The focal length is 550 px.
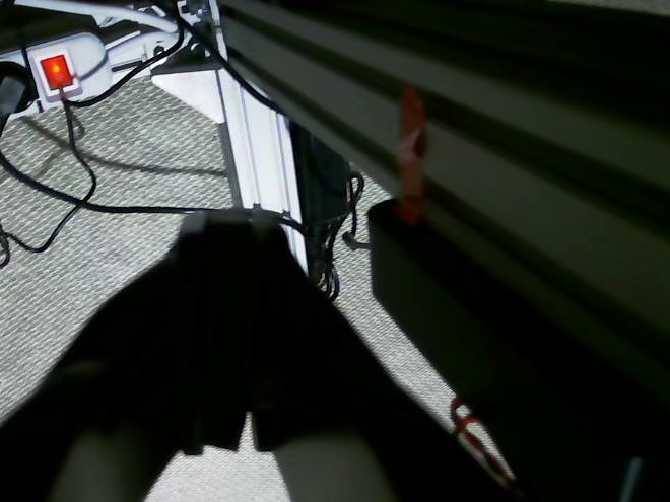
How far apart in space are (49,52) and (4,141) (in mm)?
155

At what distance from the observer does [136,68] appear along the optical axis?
0.436m

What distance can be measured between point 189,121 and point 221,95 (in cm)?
8.8

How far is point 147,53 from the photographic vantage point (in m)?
0.450

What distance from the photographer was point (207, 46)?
45.3cm

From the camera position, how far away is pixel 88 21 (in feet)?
1.406

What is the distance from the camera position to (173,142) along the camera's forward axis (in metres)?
0.590

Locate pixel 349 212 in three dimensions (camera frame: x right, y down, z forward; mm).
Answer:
(13, -45, 660)

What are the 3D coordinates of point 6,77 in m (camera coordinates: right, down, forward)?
(-0.259, -0.139, 0.399)

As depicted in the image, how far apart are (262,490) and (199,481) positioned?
12.1 cm

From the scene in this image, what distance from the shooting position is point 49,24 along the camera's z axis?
41.9 cm

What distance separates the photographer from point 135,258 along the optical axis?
64.1 centimetres

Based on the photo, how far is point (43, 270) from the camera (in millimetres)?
599

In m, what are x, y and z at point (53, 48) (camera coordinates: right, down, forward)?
(-0.226, -0.165, 0.413)

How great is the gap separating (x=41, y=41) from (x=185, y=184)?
0.237 metres

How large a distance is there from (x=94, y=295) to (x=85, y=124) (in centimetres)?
21.7

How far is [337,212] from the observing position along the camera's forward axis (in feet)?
2.004

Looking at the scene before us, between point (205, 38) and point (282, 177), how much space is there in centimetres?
16.6
